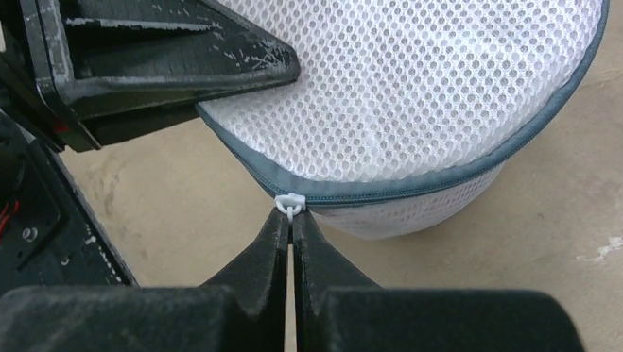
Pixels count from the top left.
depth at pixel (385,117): 146 millimeters
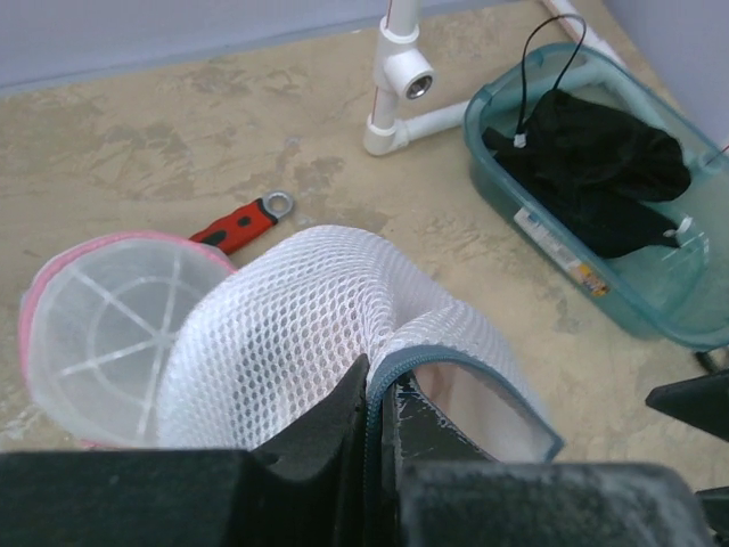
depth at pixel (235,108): 571 millimeters
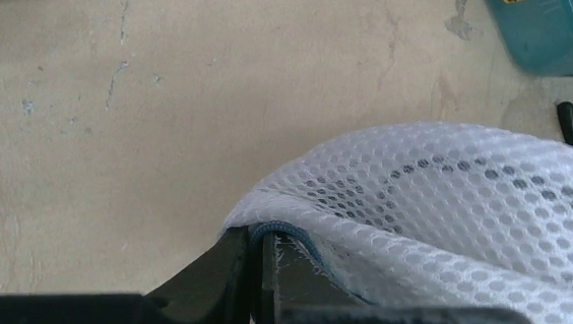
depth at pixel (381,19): 340 millimeters
